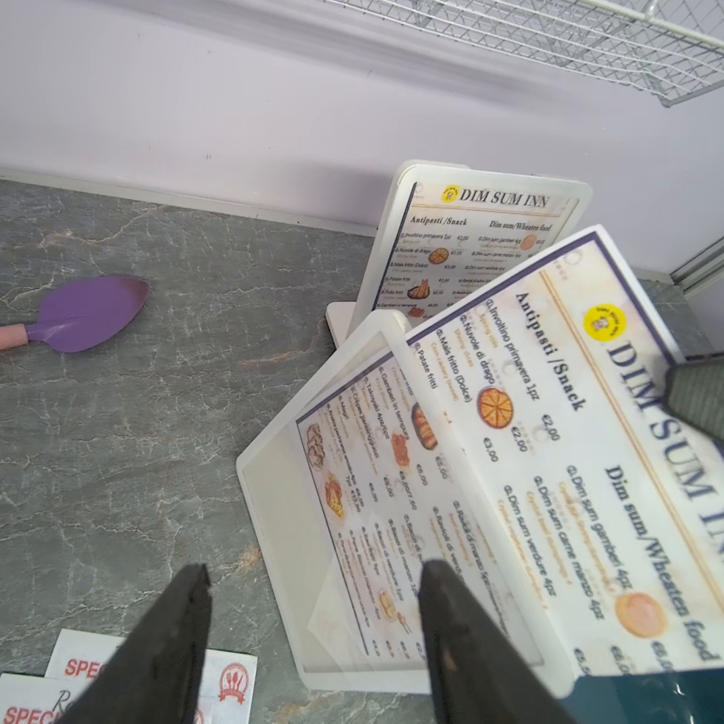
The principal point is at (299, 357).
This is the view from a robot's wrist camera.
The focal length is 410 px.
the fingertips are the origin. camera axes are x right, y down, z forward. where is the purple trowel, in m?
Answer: (-0.211, -0.095, 0.301)
